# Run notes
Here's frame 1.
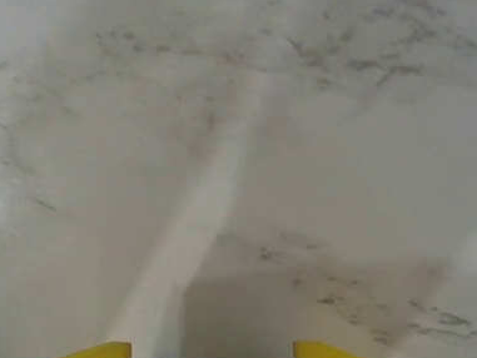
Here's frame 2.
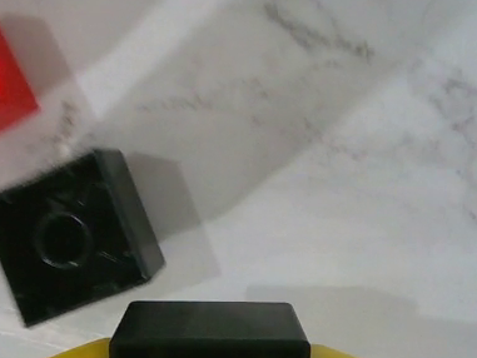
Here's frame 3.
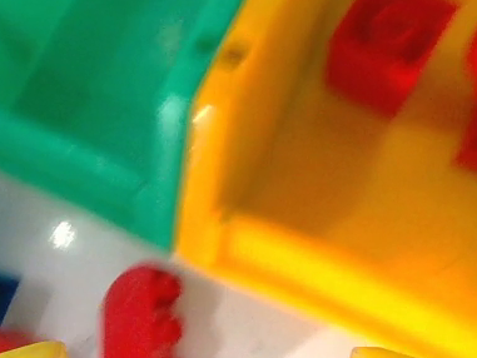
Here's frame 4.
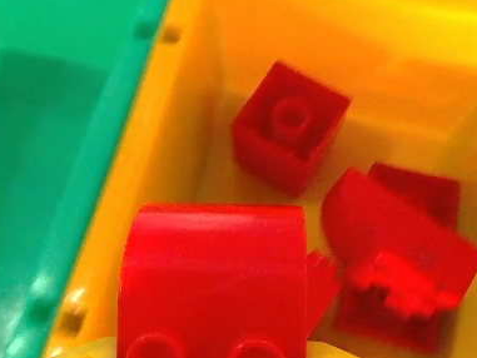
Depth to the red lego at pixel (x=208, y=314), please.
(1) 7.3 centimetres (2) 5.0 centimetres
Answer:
(1)
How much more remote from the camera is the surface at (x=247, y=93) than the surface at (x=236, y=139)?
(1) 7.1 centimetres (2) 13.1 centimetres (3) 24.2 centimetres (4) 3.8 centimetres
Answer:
(4)
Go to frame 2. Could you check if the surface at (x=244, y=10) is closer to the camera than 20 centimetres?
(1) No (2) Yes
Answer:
(2)
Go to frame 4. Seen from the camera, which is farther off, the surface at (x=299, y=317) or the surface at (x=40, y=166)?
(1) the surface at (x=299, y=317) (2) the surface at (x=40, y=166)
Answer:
(2)
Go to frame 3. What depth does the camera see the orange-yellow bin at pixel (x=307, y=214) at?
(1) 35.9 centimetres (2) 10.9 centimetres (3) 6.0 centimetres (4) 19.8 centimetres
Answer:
(4)
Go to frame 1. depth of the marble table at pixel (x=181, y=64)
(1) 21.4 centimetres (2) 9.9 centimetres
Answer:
(2)
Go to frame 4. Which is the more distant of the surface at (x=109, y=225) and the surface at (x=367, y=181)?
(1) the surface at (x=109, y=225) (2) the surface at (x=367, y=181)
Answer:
(2)
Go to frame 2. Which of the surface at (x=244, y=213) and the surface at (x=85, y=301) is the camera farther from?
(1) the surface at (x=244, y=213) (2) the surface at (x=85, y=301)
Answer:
(1)
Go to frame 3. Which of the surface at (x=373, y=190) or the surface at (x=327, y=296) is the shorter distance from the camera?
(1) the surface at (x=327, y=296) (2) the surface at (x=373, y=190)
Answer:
(1)
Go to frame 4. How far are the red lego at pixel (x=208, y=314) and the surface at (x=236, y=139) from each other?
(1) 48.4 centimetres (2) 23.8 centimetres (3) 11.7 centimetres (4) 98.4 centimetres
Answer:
(3)
